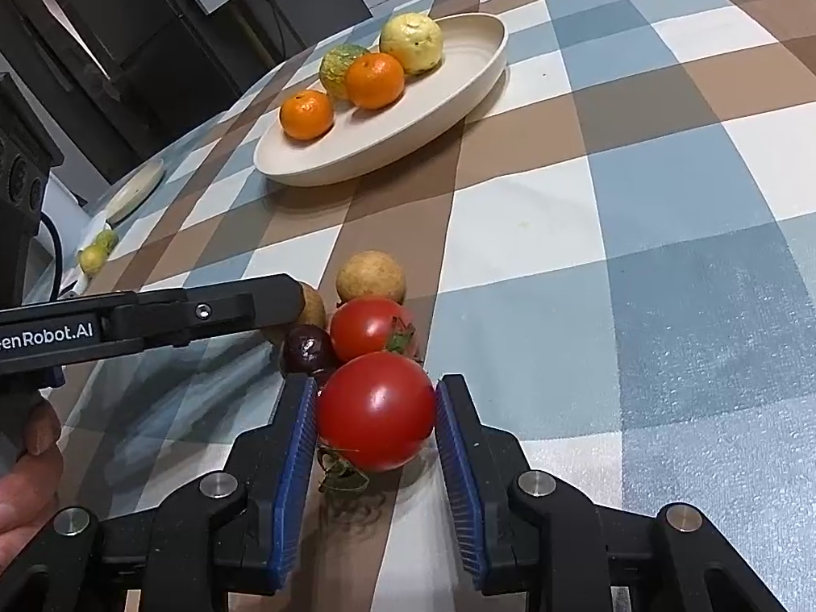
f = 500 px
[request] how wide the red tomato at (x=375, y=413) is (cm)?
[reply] Around 3.0 centimetres across.
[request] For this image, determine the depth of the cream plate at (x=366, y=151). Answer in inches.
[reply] The cream plate at (x=366, y=151) sits about 10.6 inches away.
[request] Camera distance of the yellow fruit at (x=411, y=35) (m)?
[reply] I'd say 0.343 metres.
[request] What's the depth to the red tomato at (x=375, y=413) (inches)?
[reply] It's roughly 4.6 inches from the lens.
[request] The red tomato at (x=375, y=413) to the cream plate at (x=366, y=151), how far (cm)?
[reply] About 18.3 centimetres, straight-line.
